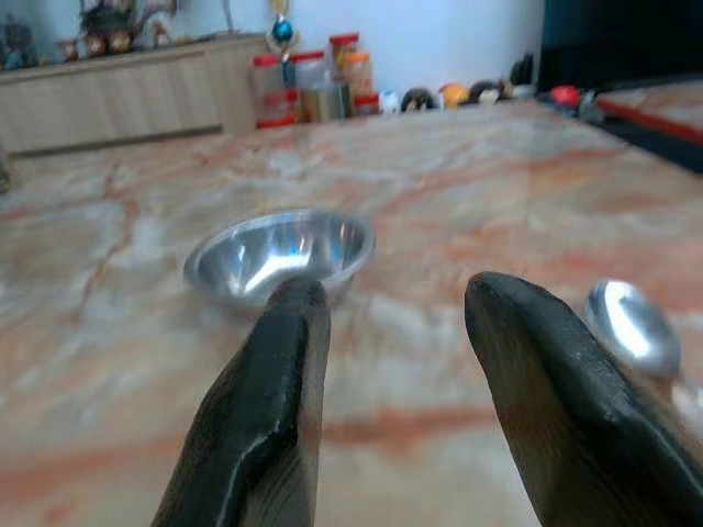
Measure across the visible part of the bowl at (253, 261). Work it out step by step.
Real size ≈ 12.2 cm
Endpoints: (185, 268), (371, 251)
Size in the image = √((371 − 185)² + (268 − 251)²) = 187 px
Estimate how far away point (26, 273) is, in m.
0.417
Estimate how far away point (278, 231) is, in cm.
34.1
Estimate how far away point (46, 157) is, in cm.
109.0
